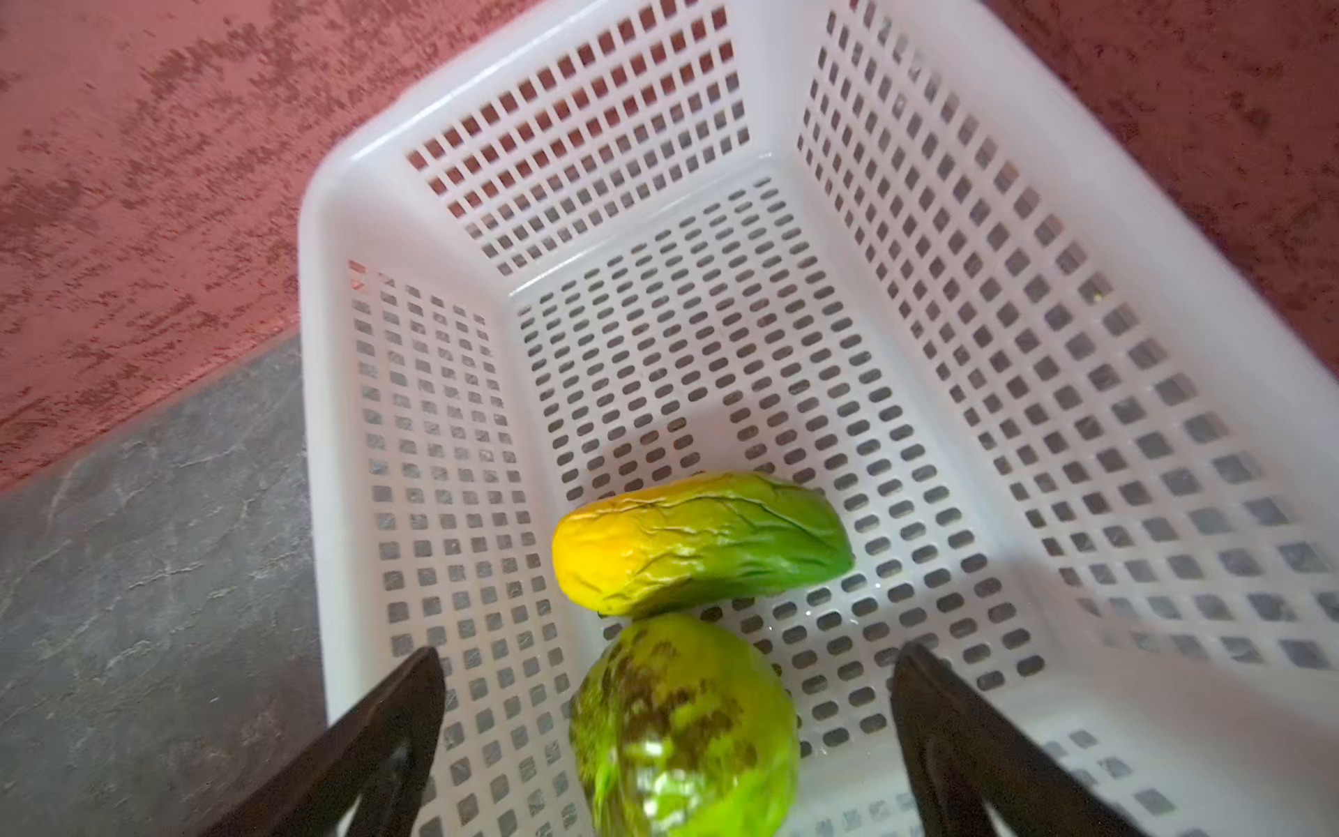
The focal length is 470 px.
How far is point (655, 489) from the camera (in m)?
0.198
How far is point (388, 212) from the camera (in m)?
0.231
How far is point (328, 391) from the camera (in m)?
0.180
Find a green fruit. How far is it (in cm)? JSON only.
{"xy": [688, 723], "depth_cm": 13.9}
